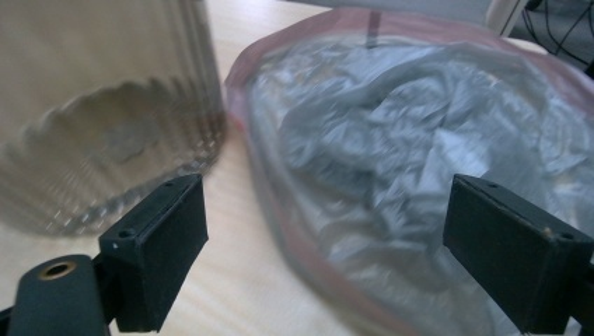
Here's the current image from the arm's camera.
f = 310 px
Tell me how far into the scene the spot at pixel x=310, y=251 sits, measured from the camera. I'd estimate 17.7 centimeters.
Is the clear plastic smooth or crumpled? The clear plastic is crumpled.
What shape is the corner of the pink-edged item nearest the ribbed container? The corner is rounded.
Give me the direct distance from the spot at x=104, y=104 to the spot at pixel x=566, y=23. ~223.7 centimeters
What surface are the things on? A pale, wood-like tabletop
Tell me the distance from the camera to the spot at x=104, y=104. Estimated at 15.8 centimeters.
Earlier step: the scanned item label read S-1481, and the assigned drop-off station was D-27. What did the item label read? The item label read S-1481.
